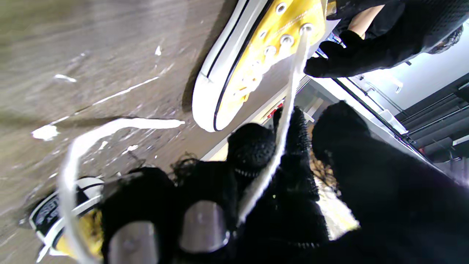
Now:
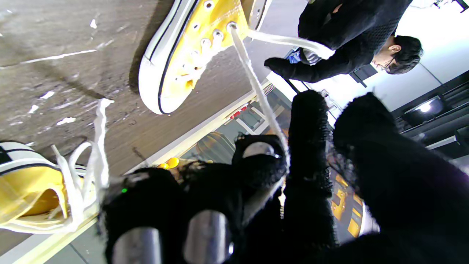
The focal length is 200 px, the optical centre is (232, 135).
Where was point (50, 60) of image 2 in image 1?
[118, 96]
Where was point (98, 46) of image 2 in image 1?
[161, 72]
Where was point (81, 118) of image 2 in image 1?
[142, 144]
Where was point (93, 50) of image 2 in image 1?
[157, 77]
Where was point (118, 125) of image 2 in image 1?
[171, 143]
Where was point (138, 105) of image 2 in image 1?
[189, 121]
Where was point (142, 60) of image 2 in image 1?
[198, 78]
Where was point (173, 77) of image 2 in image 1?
[232, 92]
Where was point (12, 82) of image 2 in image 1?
[85, 124]
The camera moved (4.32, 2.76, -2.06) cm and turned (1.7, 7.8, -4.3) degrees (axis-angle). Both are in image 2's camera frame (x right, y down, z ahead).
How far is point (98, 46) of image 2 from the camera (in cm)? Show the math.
Same point in image 1: (161, 72)
Lens distortion: small
Corrected for the turn = (161, 72) rotated by (-1.7, -7.8, 4.3) degrees = (135, 69)
Disparity in x = 135 − 98 = 37 px
Pixels from centre = 135 − 232 = -97 px
Depth = (focal length × move right − pixels from centre × move ahead) / disparity = (200 × 4.32 − (-97) × (-2.06)) / 37 = (864 − 199.82) / 37 = 664.18 / 37 = 18.0 cm
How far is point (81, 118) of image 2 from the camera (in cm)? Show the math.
Same point in image 1: (142, 144)
Lens distortion: small
Corrected for the turn = (142, 144) rotated by (-1.7, -7.8, 4.3) degrees = (106, 142)
Disparity in x = 106 − 81 = 25 px
Pixels from centre = 106 − 232 = -126 px
Depth = (focal length × move right − pixels from centre × move ahead) / disparity = (200 × 4.32 − (-126) × (-2.06)) / 25 = (864 − 259.56) / 25 = 604.44 / 25 = 24.2 cm
